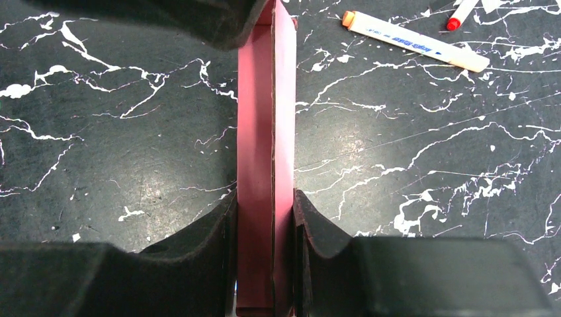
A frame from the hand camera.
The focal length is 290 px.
The white pen at [460, 19] lies roughly 0.212 m from the fingertips.
The left-right offset of the white stick at [361, 23] with respect to the end effector is 0.068 m to the right.
Measured along the approach axis, the fingertips are short of the white stick at [361, 23] by 0.127 m.
